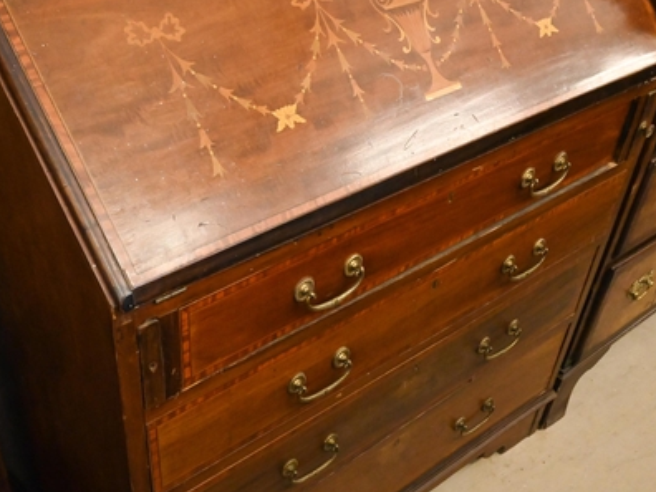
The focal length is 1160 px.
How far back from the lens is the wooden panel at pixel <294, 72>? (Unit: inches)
The wooden panel at pixel <294, 72> sits about 54 inches away.
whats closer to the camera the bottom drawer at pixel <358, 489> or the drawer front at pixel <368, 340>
The drawer front is closer to the camera.
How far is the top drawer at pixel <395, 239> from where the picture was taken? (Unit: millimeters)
Around 1484 millimeters.
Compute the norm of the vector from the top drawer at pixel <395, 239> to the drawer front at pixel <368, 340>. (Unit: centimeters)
The distance is about 17 centimeters.
